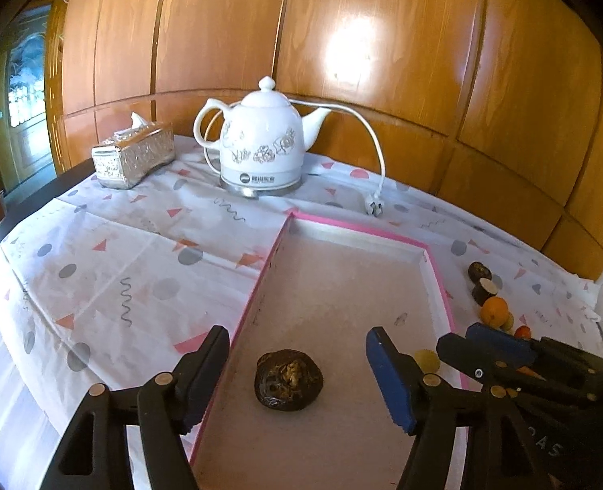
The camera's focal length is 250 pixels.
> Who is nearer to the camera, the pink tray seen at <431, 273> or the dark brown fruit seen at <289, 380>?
the dark brown fruit
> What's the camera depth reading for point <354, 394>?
16.4 centimetres
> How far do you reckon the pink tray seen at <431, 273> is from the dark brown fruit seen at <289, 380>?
21.0 centimetres
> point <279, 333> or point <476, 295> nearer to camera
point <279, 333>
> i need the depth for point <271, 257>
24.8 centimetres
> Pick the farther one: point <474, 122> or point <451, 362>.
point <474, 122>
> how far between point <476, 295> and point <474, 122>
35.0 centimetres
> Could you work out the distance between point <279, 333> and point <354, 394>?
8.3 centimetres
